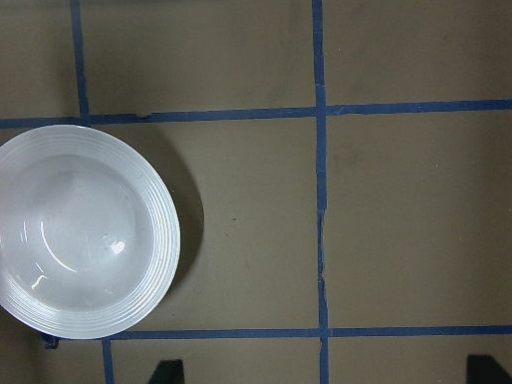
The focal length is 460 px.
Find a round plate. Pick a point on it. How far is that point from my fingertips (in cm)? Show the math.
Where the fingertips would meet: pixel (323, 370), depth ≈ 16.0 cm
Round plate: pixel (81, 264), depth ≈ 49.8 cm
Forward = object depth - fingertip depth = 49.8 - 16.0 = 33.8 cm
Right of the fingertips ≈ -23.9 cm
Down from the fingertips ≈ 1.3 cm
Distance = √(forward² + right² + down²) = √(33.8² + (-23.9)² + 1.3²) = 41.4 cm
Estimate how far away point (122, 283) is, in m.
0.486
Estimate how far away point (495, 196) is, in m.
0.478
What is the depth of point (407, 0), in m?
0.451
